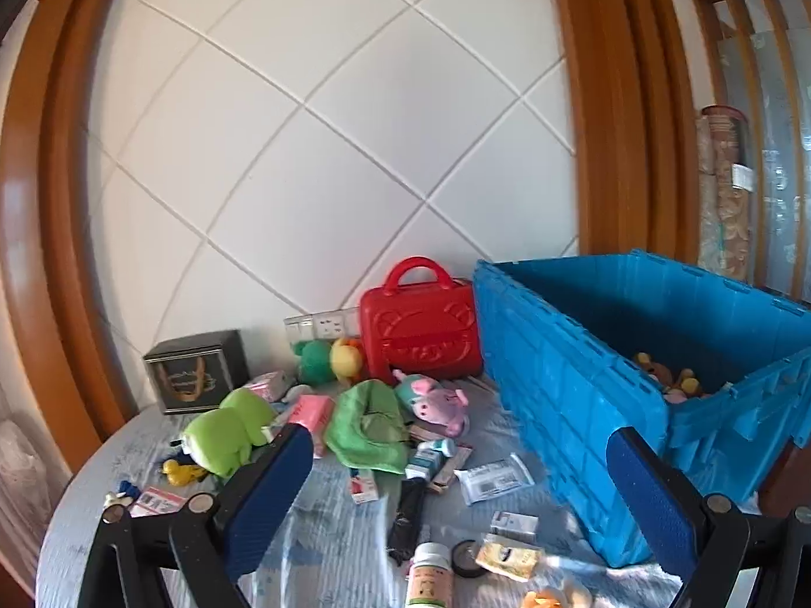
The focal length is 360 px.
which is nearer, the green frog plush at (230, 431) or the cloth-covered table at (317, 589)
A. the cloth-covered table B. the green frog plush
A. the cloth-covered table
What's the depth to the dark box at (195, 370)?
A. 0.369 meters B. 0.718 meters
B. 0.718 meters
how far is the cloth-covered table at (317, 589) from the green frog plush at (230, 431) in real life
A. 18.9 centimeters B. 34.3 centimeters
B. 34.3 centimeters
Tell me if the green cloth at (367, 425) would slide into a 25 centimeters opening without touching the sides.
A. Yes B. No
A. Yes
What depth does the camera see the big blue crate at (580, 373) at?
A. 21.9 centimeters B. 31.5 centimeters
B. 31.5 centimeters
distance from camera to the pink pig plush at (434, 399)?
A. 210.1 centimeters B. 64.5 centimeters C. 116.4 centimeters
B. 64.5 centimeters
